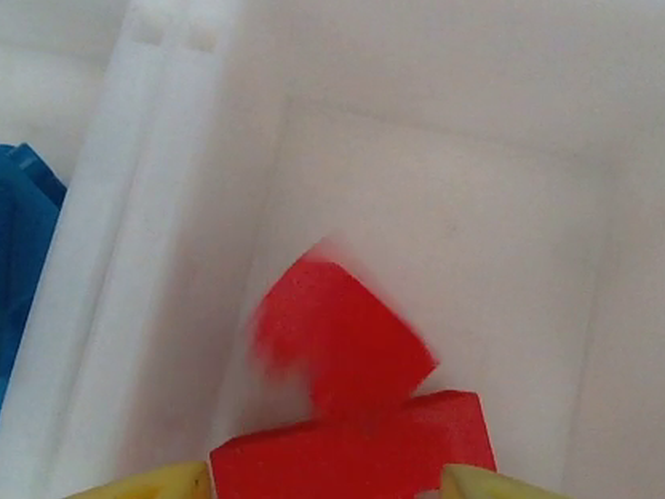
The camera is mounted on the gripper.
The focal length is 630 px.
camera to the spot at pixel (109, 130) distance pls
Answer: Approximately 0.114m
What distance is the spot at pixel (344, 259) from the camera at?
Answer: Approximately 0.184m
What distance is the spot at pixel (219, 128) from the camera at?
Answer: Approximately 0.122m
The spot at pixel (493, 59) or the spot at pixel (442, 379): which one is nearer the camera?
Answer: The spot at pixel (493, 59)
